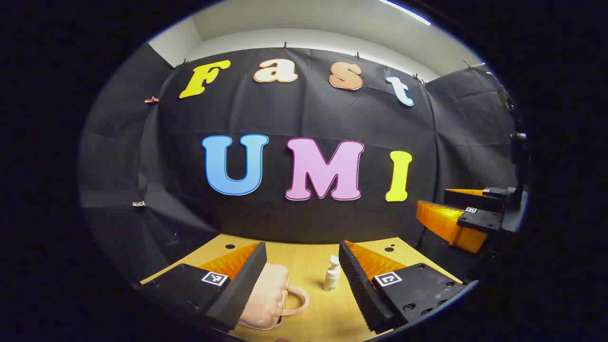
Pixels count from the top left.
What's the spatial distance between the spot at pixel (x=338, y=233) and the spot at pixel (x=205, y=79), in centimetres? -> Roughly 137.5 centimetres.
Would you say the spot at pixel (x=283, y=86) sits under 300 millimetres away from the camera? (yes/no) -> No.
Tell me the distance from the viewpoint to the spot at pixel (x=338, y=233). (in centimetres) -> 72.2 centimetres or so.
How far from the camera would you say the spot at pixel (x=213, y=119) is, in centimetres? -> I'd estimate 66.5 centimetres.
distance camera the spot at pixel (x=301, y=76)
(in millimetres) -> Its depth is about 702 millimetres.
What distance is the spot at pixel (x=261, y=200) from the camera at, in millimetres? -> Its depth is about 688 millimetres.
